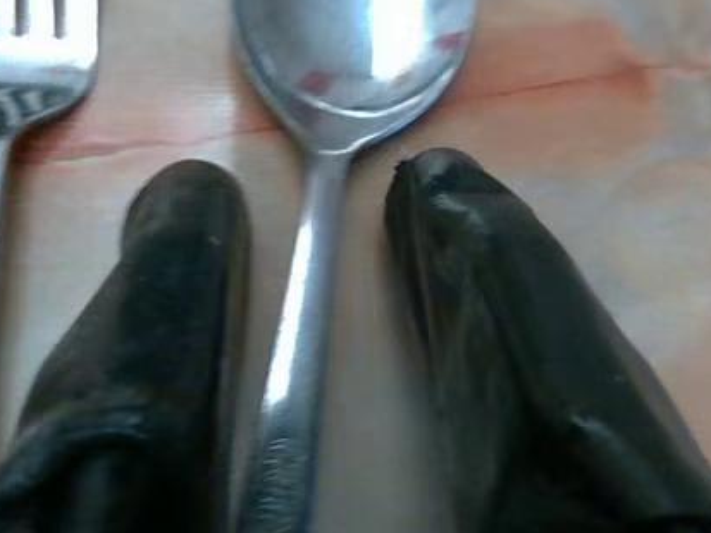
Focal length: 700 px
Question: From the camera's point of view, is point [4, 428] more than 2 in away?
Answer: Yes.

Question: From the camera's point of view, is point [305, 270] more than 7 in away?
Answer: No.

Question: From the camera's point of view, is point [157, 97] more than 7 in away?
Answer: No.

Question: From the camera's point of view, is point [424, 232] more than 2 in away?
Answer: Yes.

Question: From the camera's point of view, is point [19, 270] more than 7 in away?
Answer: No.

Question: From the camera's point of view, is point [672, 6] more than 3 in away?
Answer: Yes.

